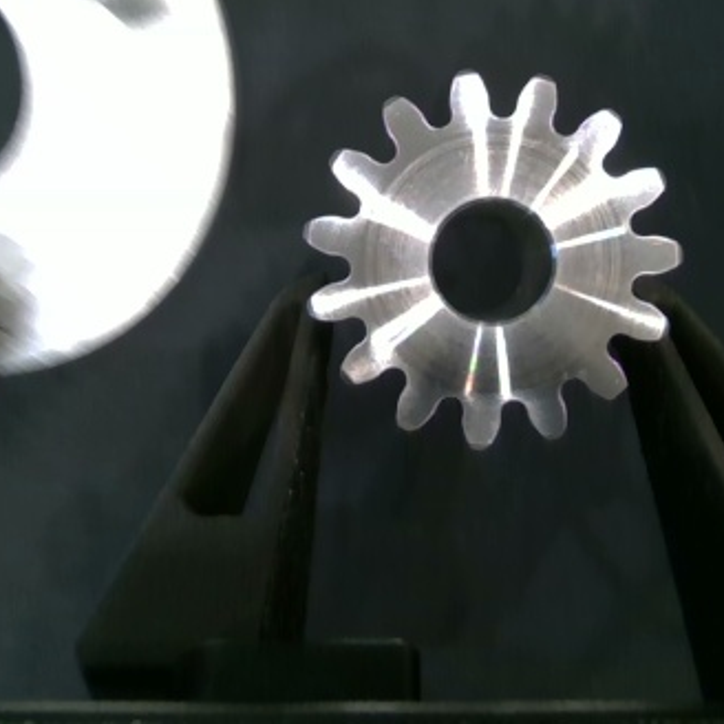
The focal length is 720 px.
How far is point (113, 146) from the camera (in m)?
0.165
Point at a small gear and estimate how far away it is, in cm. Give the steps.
Pixel: (491, 358)
Endpoints: (372, 378), (619, 132)
Size in the image = sqrt((619 - 372)^2 + (378 - 132)^2) = 349 px
Real size ≈ 4.7 cm
Depth = focal length * real size / size in the image = 720 * 4.7 / 349 = 9.7 cm
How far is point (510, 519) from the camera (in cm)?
19.4
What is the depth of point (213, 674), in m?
0.061
